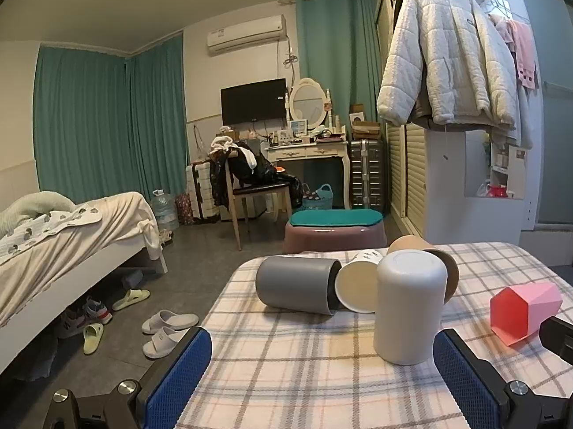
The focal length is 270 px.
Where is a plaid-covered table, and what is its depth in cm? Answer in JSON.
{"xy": [308, 383], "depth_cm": 24.1}
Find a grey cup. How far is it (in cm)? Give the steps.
Position in the image: (296, 284)
Edge pixels: (296, 311), (300, 256)
Size in the image = √((300 - 296)² + (311 - 256)²) = 55 px
True size ≈ 6.9 cm
Depth = focal length · true size / size in the image = 270 · 6.9 / 55 = 33.9 cm
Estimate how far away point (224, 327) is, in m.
0.330
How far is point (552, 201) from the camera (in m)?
1.176
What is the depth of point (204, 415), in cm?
20.2
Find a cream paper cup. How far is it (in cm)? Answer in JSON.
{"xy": [356, 282], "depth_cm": 33.6}
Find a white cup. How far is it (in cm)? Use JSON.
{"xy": [408, 306], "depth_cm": 22.7}
